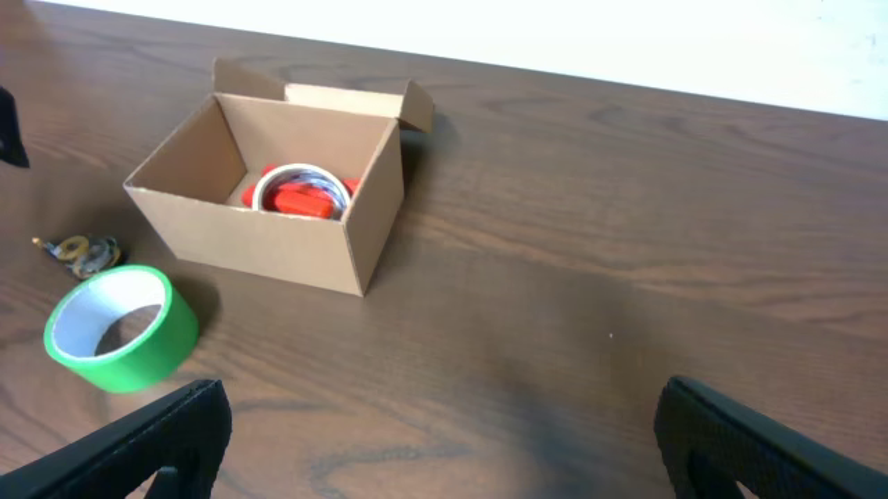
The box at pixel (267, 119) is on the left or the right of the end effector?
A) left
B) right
A
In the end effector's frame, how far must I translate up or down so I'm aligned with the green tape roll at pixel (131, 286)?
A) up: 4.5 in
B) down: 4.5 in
B
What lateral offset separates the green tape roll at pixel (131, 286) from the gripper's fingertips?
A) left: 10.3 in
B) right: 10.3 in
A
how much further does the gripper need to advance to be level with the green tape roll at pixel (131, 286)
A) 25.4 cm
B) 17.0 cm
A
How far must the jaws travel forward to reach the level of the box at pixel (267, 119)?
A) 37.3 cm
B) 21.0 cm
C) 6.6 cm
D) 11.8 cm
A
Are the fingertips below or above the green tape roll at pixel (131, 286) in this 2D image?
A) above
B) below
B
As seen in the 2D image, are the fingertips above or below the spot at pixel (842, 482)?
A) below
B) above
B
